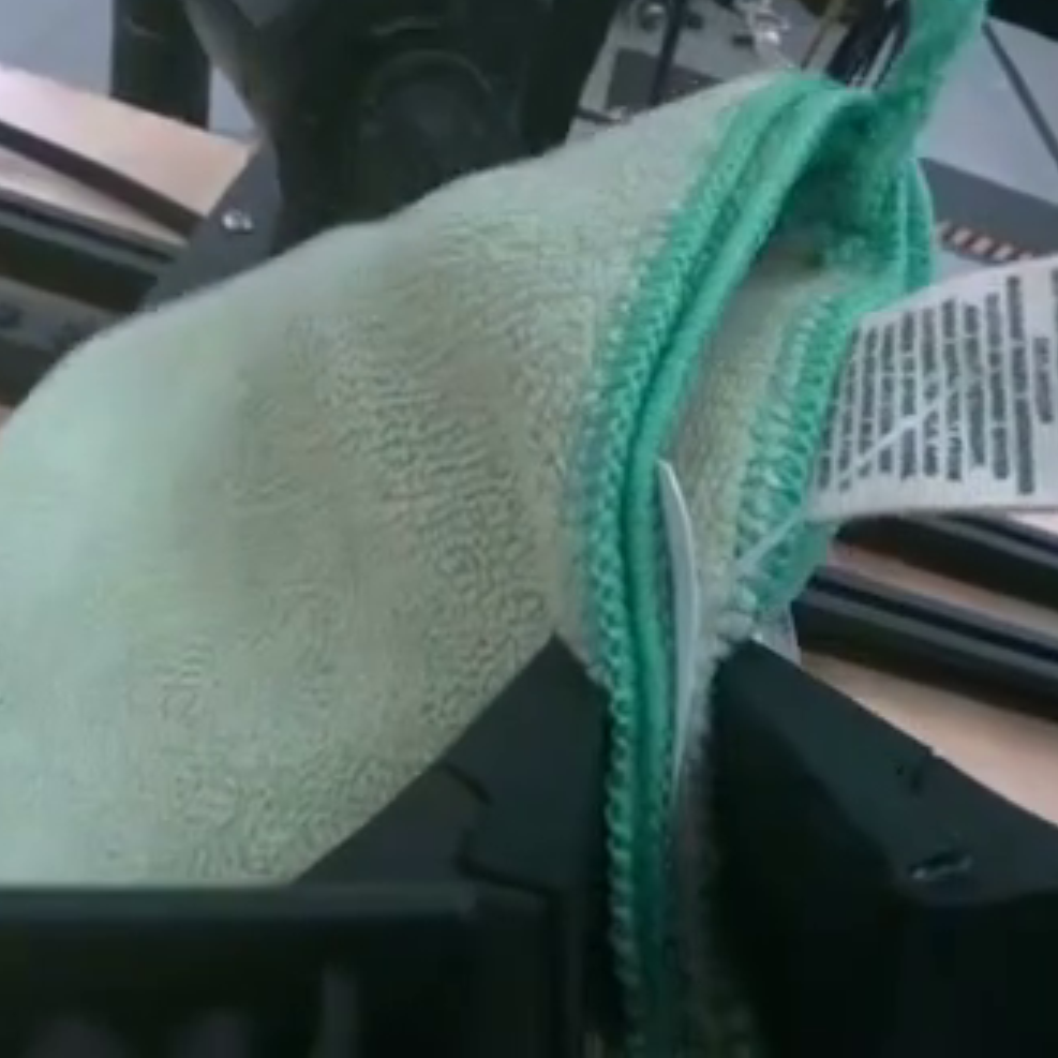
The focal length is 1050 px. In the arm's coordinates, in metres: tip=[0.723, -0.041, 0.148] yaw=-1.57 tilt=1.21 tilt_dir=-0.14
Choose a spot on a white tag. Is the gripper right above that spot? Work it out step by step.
White tag: at (979, 381)
Where the gripper would land: (652, 663)
Gap right in the picture ≈ 0.020 m
Gap up in the picture ≈ 0.014 m
Picture right, in the arm's axes = (cos(yaw), sin(yaw)) = (cos(-1.57), sin(-1.57)) = (0.001, -1.000)
Picture up, in the arm's axes = (-sin(yaw), cos(yaw)) = (1.000, 0.001)
Move = gap right × picture right + gap up × picture up = 0.020 × (0.001, -1.000) + 0.014 × (1.000, 0.001) = (0.014, -0.020) m
Goal = tip + move = (0.723, -0.041) + (0.014, -0.020) = (0.737, -0.061) m
Length of the move = √(0.014² + (-0.020)²) = 0.024 m
Lined up (within 0.02 m)? 0.024 ≥ 0.02, so no
